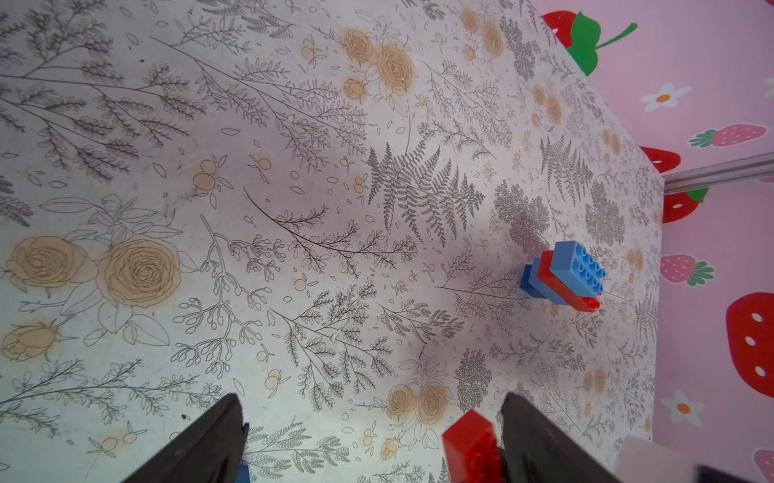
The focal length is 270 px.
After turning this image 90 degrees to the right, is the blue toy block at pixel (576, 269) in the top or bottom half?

Bottom.

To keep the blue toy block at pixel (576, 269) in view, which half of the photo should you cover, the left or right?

Left.

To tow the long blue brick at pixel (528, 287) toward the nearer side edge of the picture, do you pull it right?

Yes.

